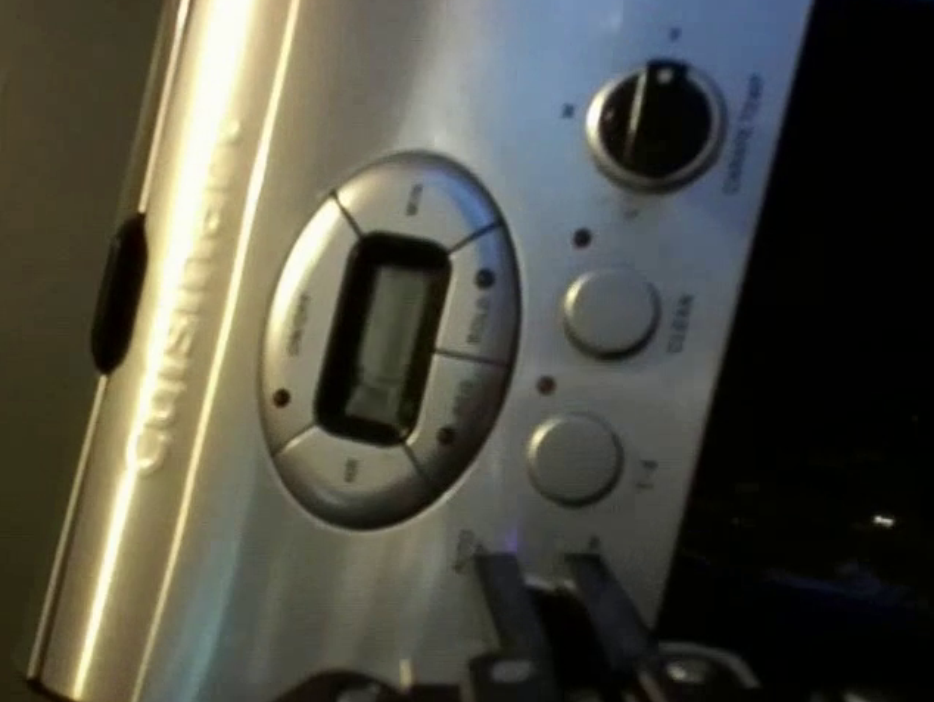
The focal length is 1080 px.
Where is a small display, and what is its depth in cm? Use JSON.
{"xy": [394, 339], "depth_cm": 18.2}
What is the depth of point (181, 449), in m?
0.188
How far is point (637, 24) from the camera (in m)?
0.169
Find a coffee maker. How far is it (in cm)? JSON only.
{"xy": [257, 564], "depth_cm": 18.4}
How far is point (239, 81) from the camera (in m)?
0.186
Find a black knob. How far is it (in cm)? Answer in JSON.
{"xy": [656, 123], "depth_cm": 16.7}
